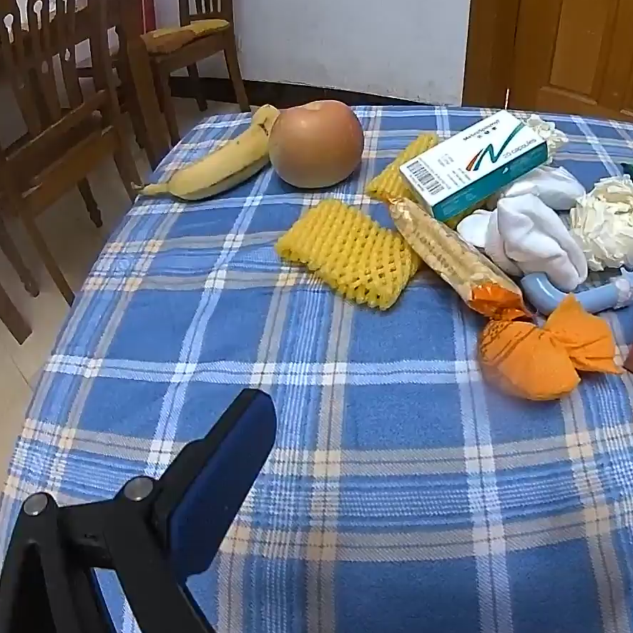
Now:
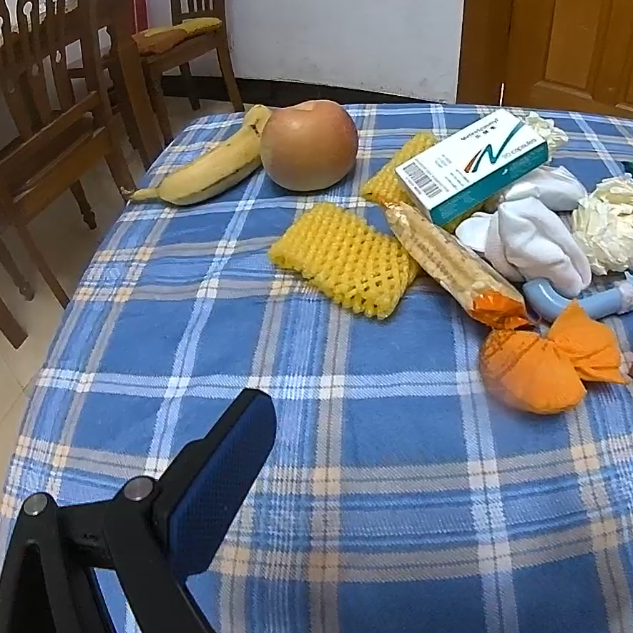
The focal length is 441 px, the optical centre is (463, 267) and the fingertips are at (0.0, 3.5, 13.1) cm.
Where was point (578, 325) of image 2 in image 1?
[574, 317]
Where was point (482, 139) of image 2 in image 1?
[483, 139]
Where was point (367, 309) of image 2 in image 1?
[370, 300]
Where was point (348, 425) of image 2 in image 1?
[349, 409]
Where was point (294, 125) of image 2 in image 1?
[302, 124]
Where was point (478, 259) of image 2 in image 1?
[477, 253]
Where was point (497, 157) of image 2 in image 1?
[498, 157]
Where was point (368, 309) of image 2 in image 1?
[371, 300]
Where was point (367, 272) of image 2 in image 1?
[370, 264]
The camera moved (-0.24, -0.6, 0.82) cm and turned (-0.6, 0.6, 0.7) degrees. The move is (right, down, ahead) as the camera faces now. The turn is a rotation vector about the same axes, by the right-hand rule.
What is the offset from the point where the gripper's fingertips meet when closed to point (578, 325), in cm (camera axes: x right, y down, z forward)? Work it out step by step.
In image 1: (574, 317)
Lens distortion: small
With the camera's turn undone = (574, 317) rotated by (0.6, -0.6, -0.7) degrees = (570, 311)
Parallax in y = 311 − 325 = -14 px
Pixels from centre = 311 − 267 = 44 px
Depth = (focal length × move down − pixels from centre × move ahead) ÷ parallax = (441 × (-0.6) − 44 × 0.82) ÷ (-14) = (-264.6 − 36.08) ÷ (-14) = -300.68 ÷ (-14) = 21.5 cm
Right of the camera ≈ 5.8 cm
Down from the camera ≈ 2.9 cm
From the fingertips = (right, down, depth) − fingertips = (5.8, 2.9, 21.5) − (0.0, 3.5, 13.1) = (5.8, -0.6, 8.4) cm
Is that point where the fingertips would close? no
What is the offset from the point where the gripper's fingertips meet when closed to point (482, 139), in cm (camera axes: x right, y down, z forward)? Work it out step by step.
In image 1: (483, 139)
Lens distortion: small
With the camera's turn undone = (483, 139) rotated by (0.6, -0.6, -0.7) degrees = (477, 134)
Parallax in x = 477 − 482 = -5 px, too small to triangulate
Depth by eye ≈ 27.8 cm
Right of the camera ≈ 1.2 cm
Down from the camera ≈ -8.4 cm
From the fingertips = (right, down, depth) − fingertips = (1.2, -8.4, 27.8) − (0.0, 3.5, 13.1) = (1.2, -11.9, 14.7) cm
Is that point where the fingertips would close? no
